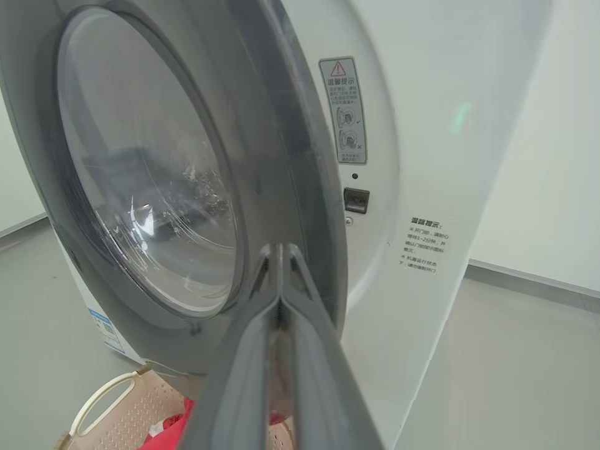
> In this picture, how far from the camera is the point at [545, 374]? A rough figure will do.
62 cm.
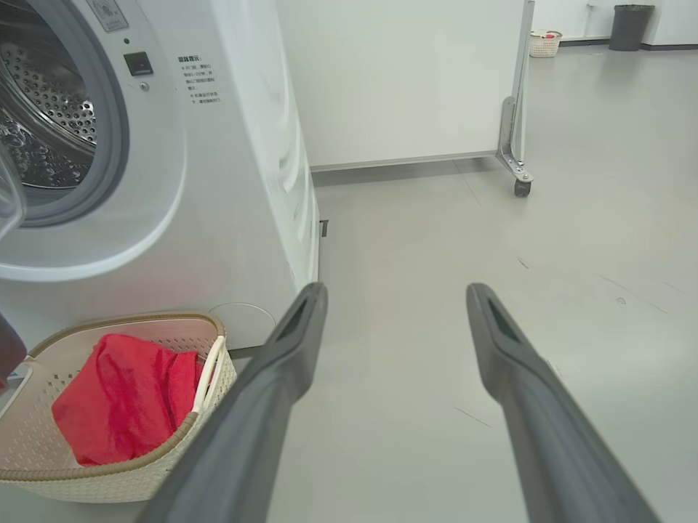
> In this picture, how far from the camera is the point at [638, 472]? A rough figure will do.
41 cm.
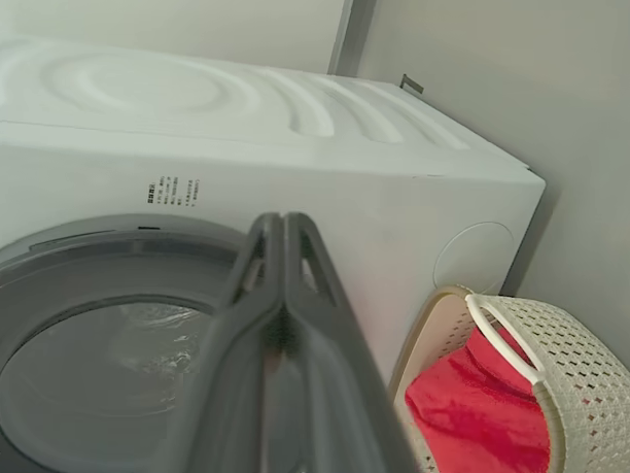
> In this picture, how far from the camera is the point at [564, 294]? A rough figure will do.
63 cm.
